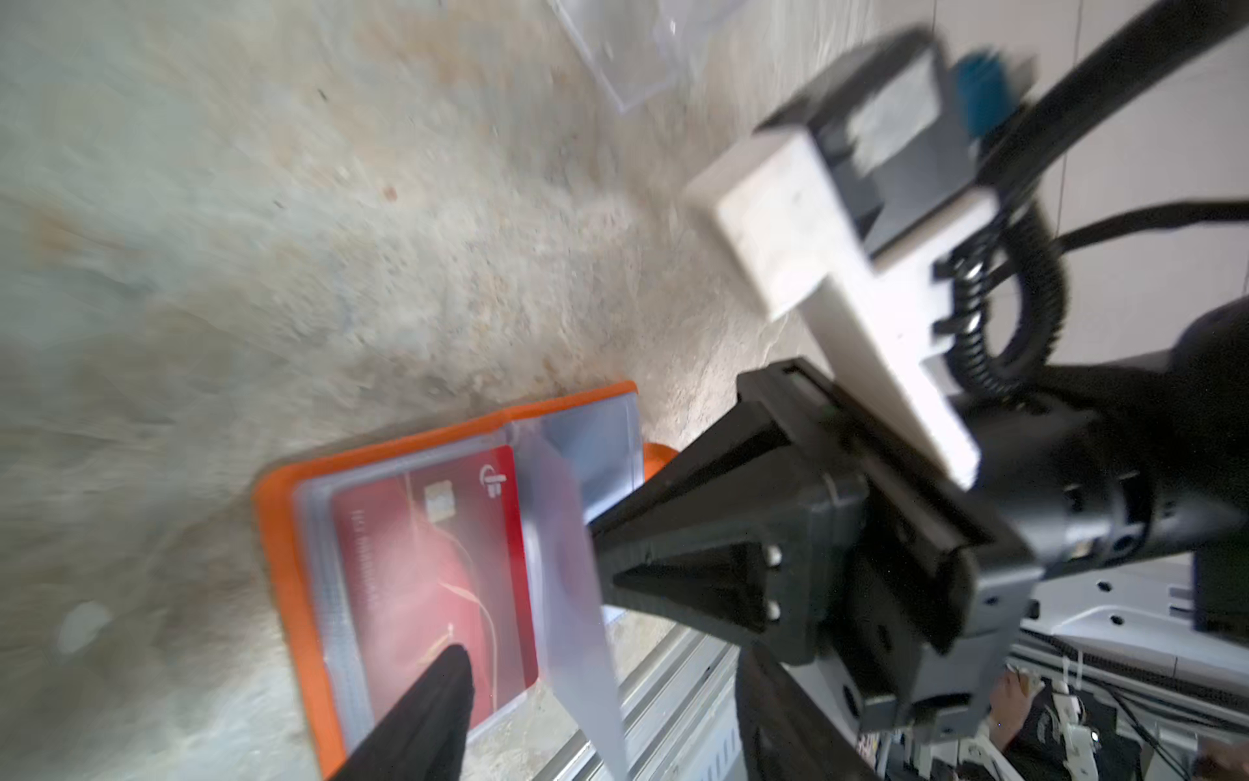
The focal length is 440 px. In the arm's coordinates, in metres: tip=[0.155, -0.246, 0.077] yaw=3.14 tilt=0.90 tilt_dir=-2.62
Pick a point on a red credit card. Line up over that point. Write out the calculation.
Red credit card: at (431, 546)
Spot straight below the gripper: (447, 581)
Gap right in the picture ≈ -0.005 m
Gap up in the picture ≈ 0.011 m
Picture right, in the arm's axes = (cos(yaw), sin(yaw)) = (cos(3.14), sin(3.14)) = (-1.000, 0.002)
Picture up, in the arm's axes = (-sin(yaw), cos(yaw)) = (-0.002, -1.000)
Move = gap right × picture right + gap up × picture up = -0.005 × (-1.000, 0.002) + 0.011 × (-0.002, -1.000) = (0.005, -0.011) m
New position = tip + move = (0.155, -0.246) + (0.005, -0.011) = (0.160, -0.257) m
Length of the move = √(0.005² + (-0.011)²) = 0.012 m
Already lined up (within 0.02 m)? 0.012 < 0.02, so yes
